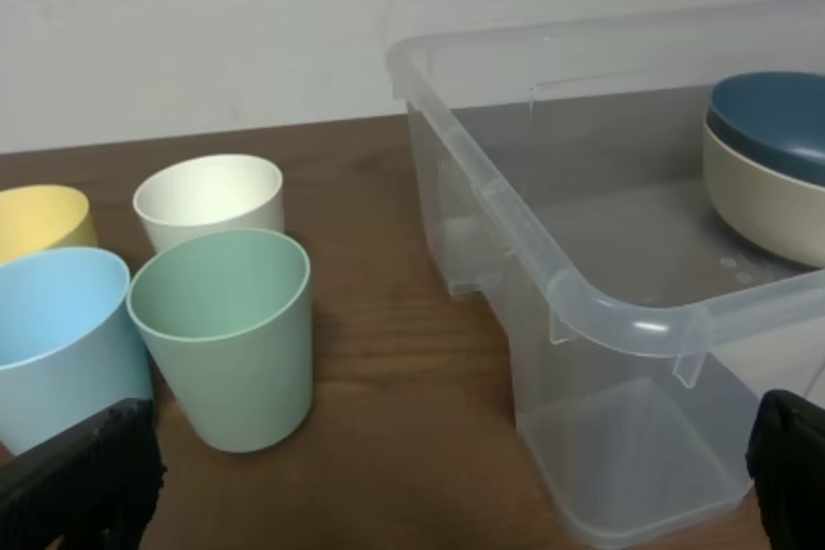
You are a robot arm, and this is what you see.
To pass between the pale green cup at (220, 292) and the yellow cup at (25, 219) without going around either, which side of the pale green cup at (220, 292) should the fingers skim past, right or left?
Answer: left
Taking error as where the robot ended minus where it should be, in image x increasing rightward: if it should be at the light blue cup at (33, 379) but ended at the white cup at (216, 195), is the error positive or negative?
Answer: positive
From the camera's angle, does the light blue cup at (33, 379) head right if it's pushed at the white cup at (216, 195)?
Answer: yes
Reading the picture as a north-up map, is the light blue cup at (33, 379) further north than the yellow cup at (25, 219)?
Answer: no
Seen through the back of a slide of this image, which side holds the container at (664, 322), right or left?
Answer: left
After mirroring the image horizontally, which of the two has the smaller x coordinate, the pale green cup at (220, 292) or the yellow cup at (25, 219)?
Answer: the pale green cup
